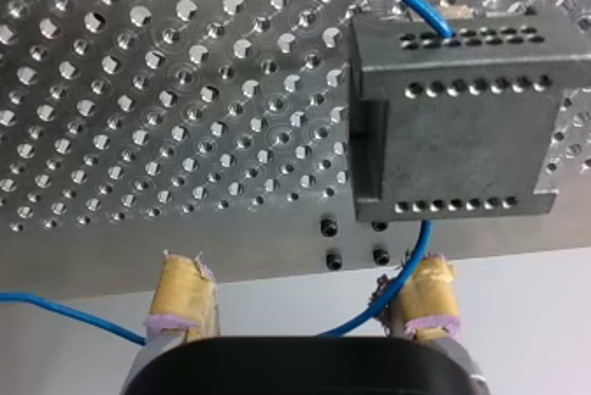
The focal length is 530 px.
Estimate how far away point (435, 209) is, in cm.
12.2
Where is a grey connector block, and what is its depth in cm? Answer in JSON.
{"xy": [458, 97], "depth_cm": 10.2}
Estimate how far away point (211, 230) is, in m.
0.309
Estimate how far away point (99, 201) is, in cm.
29.5
